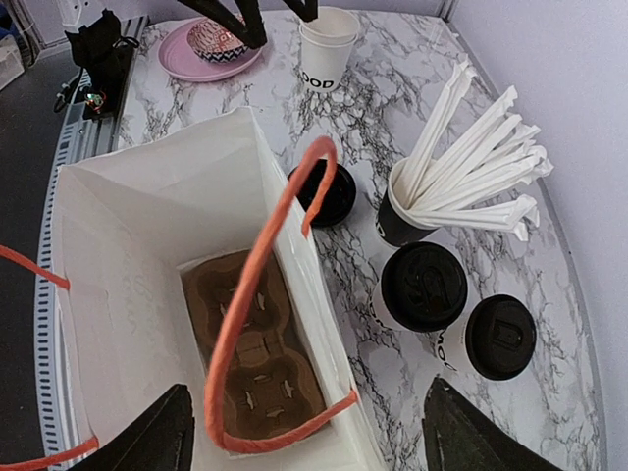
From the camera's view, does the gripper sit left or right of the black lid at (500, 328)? left
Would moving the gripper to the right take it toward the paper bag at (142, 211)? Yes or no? no
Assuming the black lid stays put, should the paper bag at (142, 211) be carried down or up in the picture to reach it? down
